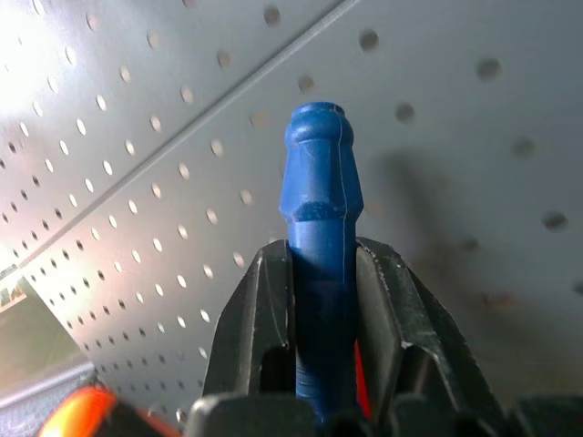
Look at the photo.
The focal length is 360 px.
Along the camera's viewing axis, the blue-handled screwdriver seen at (321,238) is 3 in out.
The z-distance from the camera to the surface at (352,244) is 4 in.
The straight-line distance between the surface at (179,350) and the blue-handled screwdriver seen at (321,238) is 7 in.
Between the surface at (213,74) and the surface at (178,289), the one more in the foreground is the surface at (213,74).
In camera coordinates, the surface at (333,338) has a depth of 3 in.
The surface at (472,63) is at a depth of 4 in.
The surface at (281,285) and the surface at (352,244) sit about 1 in from each other.
